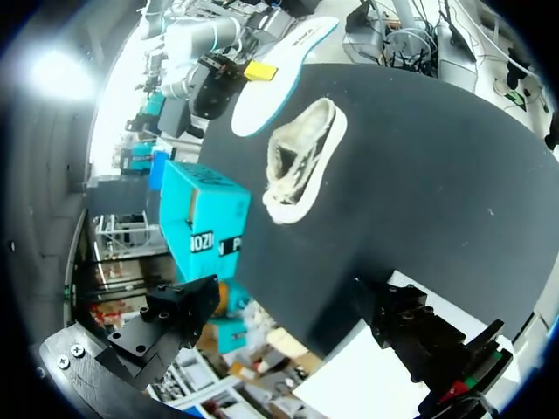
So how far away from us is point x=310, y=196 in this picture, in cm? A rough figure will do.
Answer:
35
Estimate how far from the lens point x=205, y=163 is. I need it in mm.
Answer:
675
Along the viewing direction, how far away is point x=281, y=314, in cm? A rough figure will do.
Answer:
44
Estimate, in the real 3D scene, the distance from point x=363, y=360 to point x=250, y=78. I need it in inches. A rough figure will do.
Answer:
16
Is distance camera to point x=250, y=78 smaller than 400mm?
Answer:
yes
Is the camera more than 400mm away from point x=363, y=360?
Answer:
no
